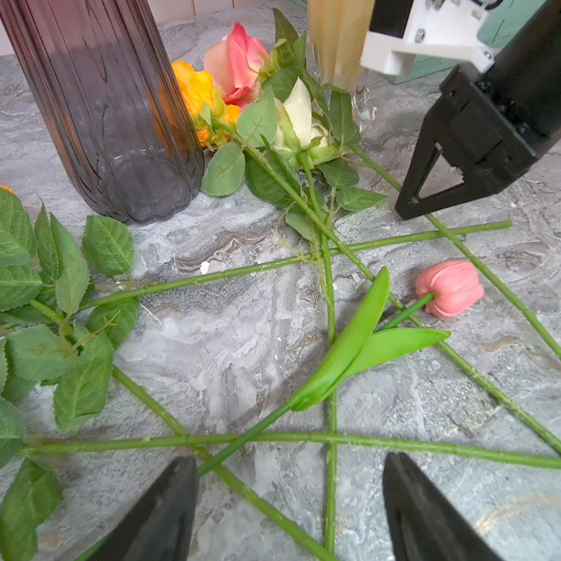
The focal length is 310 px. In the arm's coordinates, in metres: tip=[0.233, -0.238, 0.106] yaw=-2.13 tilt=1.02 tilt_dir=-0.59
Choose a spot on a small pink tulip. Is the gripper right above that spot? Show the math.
Small pink tulip: pixel (449, 279)
Going straight down, the gripper lands at: (281, 478)
Error right in the picture ≈ 0.109 m
Error up in the picture ≈ 0.106 m
Picture right, in the arm's axes = (cos(yaw), sin(yaw)) = (cos(-2.13), sin(-2.13)) = (-0.531, -0.848)
Picture up, in the arm's axes = (-sin(yaw), cos(yaw)) = (0.848, -0.531)
Move = error right × picture right + error up × picture up = 0.109 × (-0.531, -0.848) + 0.106 × (0.848, -0.531) = (0.032, -0.149) m
New position = tip + move = (0.233, -0.238) + (0.032, -0.149) = (0.265, -0.387) m
Distance to move = √(0.032² + (-0.149)²) = 0.152 m
Lined up (within 0.02 m)? 0.152 ≥ 0.02, so no
